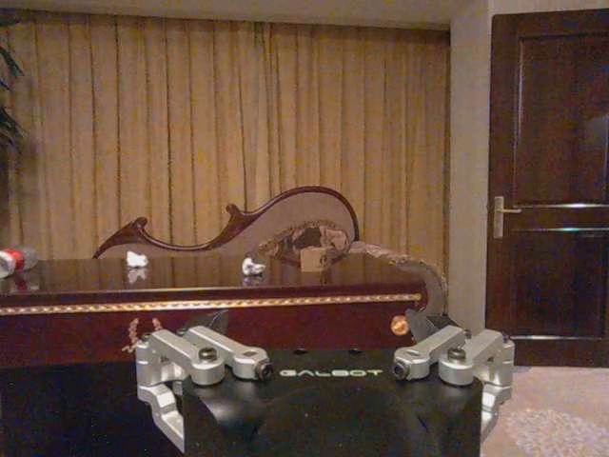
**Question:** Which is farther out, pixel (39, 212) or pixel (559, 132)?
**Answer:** pixel (39, 212)

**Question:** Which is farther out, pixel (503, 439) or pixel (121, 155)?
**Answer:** pixel (121, 155)

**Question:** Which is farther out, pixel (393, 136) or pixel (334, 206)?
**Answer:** pixel (393, 136)

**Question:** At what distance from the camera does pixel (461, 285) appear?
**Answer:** 2.50 meters

